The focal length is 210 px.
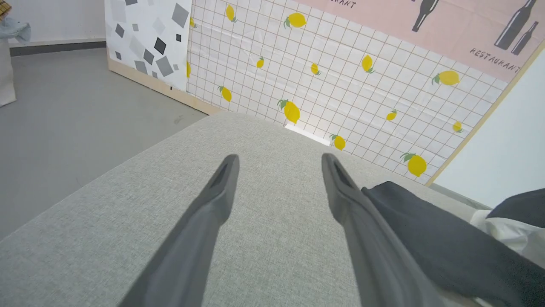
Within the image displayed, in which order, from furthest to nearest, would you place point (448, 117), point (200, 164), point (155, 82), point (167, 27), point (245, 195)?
point (155, 82) → point (167, 27) → point (448, 117) → point (200, 164) → point (245, 195)

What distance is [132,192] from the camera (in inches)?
9.55

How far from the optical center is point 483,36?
64.6 cm

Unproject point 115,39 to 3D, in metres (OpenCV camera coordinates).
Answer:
(-0.857, -0.587, 1.119)

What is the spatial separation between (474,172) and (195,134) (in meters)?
1.291

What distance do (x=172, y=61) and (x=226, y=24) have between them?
36.7 centimetres

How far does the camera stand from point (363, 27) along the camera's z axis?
74.9 cm

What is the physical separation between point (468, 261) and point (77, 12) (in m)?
2.059

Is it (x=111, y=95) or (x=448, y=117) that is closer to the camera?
(x=448, y=117)

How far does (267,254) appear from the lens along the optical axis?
0.216 m

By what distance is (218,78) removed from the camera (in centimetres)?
103.0

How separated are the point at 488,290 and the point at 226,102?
1.058 metres

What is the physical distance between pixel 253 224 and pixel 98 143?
2.844 ft

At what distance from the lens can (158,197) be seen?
244 mm

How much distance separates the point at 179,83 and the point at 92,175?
0.634m

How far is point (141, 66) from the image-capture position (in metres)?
1.154

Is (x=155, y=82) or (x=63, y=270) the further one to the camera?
(x=155, y=82)

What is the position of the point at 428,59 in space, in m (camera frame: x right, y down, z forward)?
(0.556, -0.309, 0.725)

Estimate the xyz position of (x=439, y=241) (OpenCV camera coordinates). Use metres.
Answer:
(0.222, 0.125, 0.268)

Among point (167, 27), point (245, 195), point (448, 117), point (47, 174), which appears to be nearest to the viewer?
point (245, 195)

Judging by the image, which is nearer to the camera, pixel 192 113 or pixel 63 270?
pixel 63 270

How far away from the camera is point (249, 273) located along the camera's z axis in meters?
0.196

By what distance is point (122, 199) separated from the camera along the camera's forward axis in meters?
0.232
